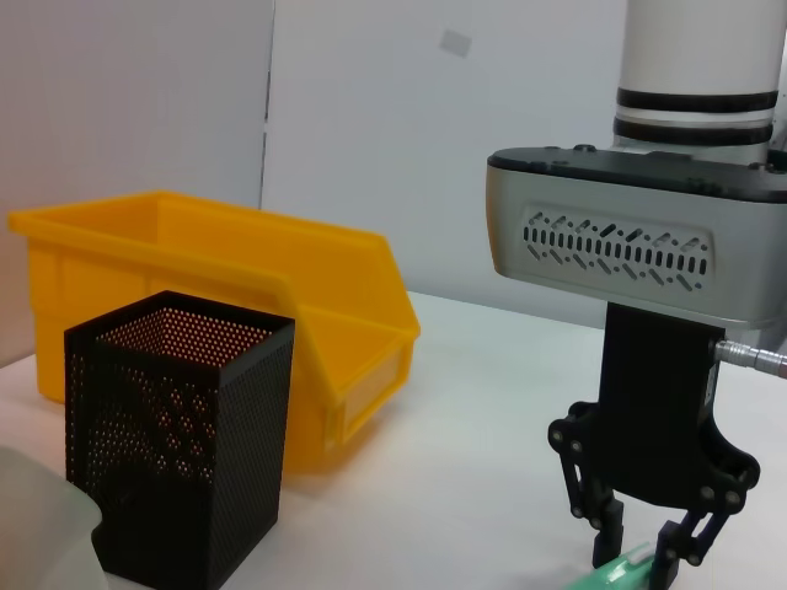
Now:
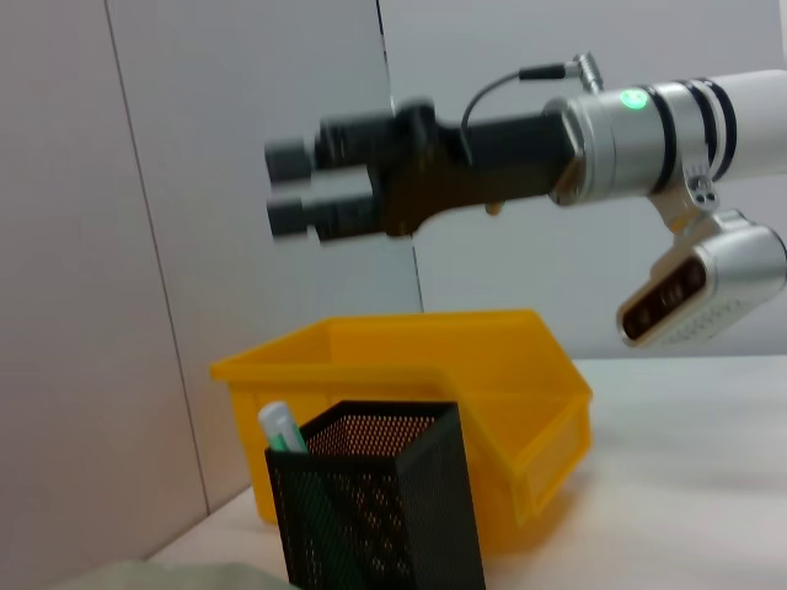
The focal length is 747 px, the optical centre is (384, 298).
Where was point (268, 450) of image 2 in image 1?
[69, 331]
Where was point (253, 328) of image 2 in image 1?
[70, 183]
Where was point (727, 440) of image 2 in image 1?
[527, 395]
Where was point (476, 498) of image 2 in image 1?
[289, 416]
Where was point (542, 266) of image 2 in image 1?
[392, 189]
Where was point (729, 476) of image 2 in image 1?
[524, 429]
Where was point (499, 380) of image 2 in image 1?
[333, 298]
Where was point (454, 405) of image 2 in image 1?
[292, 321]
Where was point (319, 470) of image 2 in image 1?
[128, 365]
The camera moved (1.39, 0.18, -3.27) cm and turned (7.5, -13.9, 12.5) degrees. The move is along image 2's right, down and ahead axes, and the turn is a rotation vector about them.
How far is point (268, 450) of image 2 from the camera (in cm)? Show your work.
In image 1: (69, 331)
Lens distortion: small
Without the rotation = (69, 331) rotated by (-7.5, 13.9, -12.5) degrees = (285, 470)
Parallax in y = 470 - 450 = 20 px
Pixels from centre = 470 - 298 = 172 px
Depth = (focal length * move down - pixels from centre * move ahead) / parallax = (747 * 0.18 - 172 * (-3.27)) / 20 = (134.46 - (-562.44)) / 20 = 696.9 / 20 = 34.8 cm
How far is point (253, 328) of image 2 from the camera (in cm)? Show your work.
In image 1: (70, 183)
Lens distortion: small
Without the rotation = (70, 183) rotated by (-7.5, 13.9, -12.5) degrees = (262, 332)
Parallax in x = 262 - 253 = 9 px, too small to triangulate
Depth: about 63.1 cm
